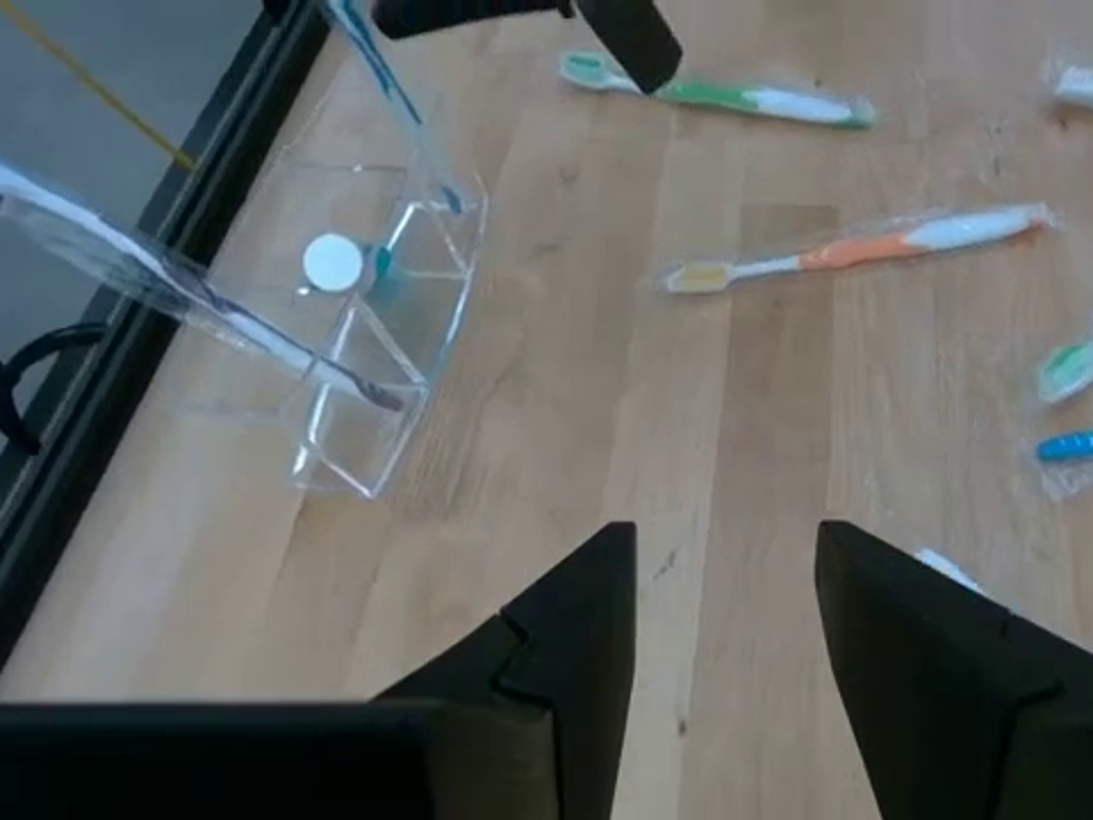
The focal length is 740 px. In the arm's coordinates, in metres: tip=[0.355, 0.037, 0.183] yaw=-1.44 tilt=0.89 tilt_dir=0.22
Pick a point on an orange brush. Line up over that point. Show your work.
Orange brush: at (866, 242)
Where the gripper would land: (745, 731)
Gap right in the picture ≈ 0.073 m
Gap up in the picture ≈ 0.214 m
Picture right, in the arm's axes = (cos(yaw), sin(yaw)) = (cos(-1.44), sin(-1.44)) = (0.130, -0.991)
Picture up, in the arm's axes = (-sin(yaw), cos(yaw)) = (0.991, 0.130)
Move = gap right * picture right + gap up * picture up = 0.073 * (0.130, -0.991) + 0.214 * (0.991, 0.130) = (0.222, -0.045) m
Goal = tip + move = (0.355, 0.037) + (0.222, -0.045) = (0.577, -0.008) m
Length of the move = sqrt(0.222^2 + (-0.045)^2) = 0.227 m
Lined up already (within 0.02 m)? 0.227 >= 0.02, so no
